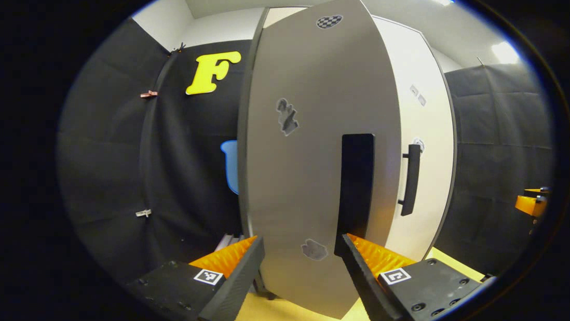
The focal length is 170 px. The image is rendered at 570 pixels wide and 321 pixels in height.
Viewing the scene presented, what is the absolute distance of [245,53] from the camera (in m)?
0.76

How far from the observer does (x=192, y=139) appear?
2.478ft

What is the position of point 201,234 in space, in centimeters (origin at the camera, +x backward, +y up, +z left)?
(-78.1, -47.6, 49.3)

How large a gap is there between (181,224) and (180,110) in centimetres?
71.3

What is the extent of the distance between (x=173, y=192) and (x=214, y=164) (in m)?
0.32

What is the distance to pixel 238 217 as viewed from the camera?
79.5 centimetres

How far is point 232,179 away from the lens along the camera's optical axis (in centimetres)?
78.6

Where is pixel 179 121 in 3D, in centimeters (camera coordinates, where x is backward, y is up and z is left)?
(-73.6, 23.1, 57.0)

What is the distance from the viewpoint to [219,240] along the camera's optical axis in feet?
2.60

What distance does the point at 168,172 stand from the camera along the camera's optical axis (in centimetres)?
73.2

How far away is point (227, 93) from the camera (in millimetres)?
762

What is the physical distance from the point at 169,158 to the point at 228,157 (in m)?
0.34

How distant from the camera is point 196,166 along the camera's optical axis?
0.77 m

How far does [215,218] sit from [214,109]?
644mm

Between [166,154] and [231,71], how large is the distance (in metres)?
0.61

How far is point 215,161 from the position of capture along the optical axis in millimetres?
775

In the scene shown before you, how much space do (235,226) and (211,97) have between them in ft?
2.54

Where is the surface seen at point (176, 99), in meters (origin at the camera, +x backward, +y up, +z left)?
(-0.722, 0.372, 0.616)
